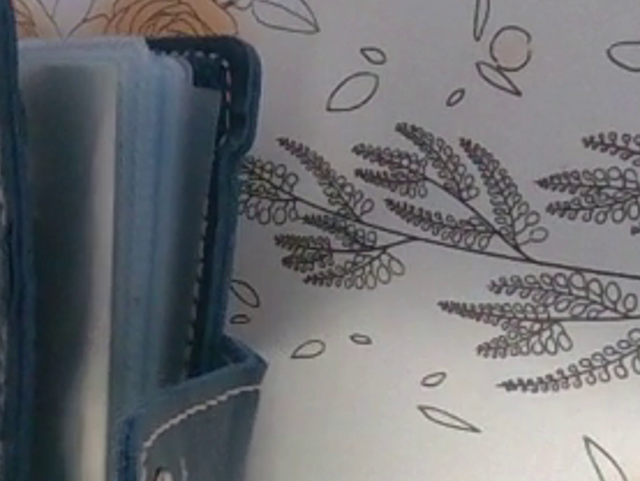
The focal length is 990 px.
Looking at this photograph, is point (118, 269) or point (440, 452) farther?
point (440, 452)

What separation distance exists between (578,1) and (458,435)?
63 mm

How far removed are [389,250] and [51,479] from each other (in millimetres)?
61

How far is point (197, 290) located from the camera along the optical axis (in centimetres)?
13.8

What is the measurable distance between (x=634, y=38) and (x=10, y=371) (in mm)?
91

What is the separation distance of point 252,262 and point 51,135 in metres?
0.045

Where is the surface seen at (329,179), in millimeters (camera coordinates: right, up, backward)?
(1, 9, -157)

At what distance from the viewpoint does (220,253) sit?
13.9 cm

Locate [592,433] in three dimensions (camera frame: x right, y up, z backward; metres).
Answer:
(0.037, -0.027, -0.145)

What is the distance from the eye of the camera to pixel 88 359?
0.416 ft

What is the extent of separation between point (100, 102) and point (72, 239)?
18 mm

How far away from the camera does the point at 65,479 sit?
0.413ft

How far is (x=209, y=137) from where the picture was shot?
13.7 centimetres

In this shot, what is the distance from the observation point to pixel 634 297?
142mm

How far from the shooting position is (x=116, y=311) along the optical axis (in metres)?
0.126

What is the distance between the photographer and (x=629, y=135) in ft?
0.461

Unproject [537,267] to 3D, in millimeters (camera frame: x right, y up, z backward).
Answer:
(29, -4, -146)

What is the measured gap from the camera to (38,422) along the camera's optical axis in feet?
0.417

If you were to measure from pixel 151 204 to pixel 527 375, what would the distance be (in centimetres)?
6.0

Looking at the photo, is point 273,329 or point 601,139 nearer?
point 601,139
